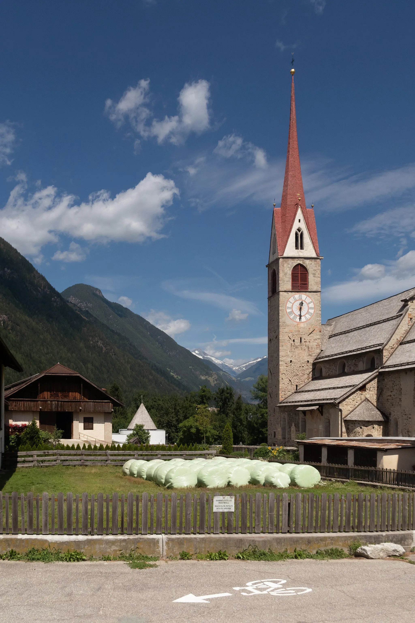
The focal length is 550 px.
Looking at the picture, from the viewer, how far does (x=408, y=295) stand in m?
44.2

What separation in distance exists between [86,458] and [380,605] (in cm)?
2849

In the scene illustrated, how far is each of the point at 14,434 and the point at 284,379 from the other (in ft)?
81.4

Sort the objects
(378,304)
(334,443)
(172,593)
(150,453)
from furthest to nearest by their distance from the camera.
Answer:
1. (378,304)
2. (150,453)
3. (334,443)
4. (172,593)

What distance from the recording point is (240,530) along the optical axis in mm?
12961

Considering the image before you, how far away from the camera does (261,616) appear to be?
348 inches

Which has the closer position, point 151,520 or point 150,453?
point 151,520

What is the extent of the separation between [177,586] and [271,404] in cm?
4490

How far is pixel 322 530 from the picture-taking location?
13414mm

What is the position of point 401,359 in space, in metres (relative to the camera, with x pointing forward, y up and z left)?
(39.06, -3.41, -13.77)

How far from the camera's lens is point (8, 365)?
26.7 m

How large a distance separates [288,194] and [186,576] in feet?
163

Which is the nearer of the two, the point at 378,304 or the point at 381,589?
the point at 381,589

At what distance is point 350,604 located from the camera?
9.49 metres

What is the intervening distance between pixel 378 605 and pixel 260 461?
19308mm

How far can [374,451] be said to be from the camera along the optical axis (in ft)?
91.1

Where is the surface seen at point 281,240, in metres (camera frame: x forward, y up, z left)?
(55.03, 7.09, -7.37)

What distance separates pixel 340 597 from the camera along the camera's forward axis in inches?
386

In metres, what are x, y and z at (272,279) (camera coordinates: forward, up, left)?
(57.00, 3.33, -6.69)

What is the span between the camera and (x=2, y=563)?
444 inches

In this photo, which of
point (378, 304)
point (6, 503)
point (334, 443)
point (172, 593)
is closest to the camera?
point (172, 593)

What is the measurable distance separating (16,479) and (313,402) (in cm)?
2553
